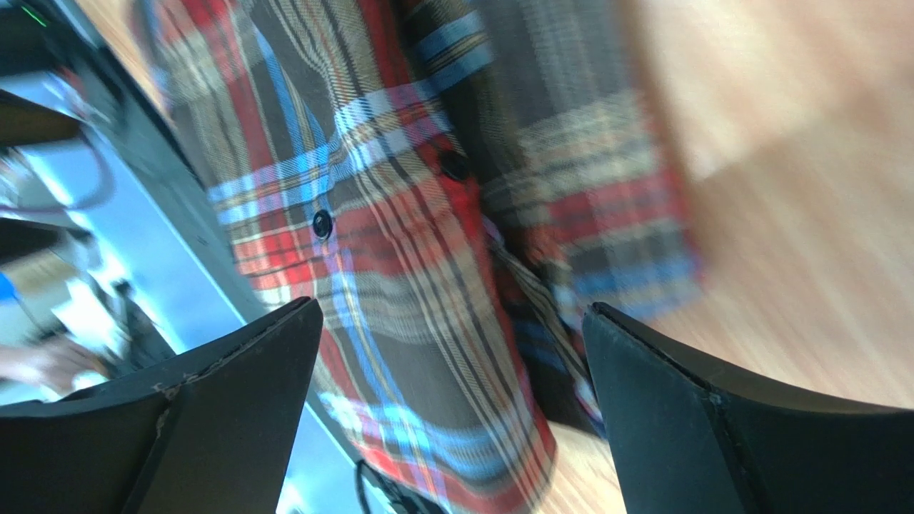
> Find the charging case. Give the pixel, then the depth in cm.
I can't spot any charging case.
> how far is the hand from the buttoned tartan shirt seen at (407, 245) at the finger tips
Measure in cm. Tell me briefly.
About 3.1 cm from the buttoned tartan shirt seen at (407, 245).
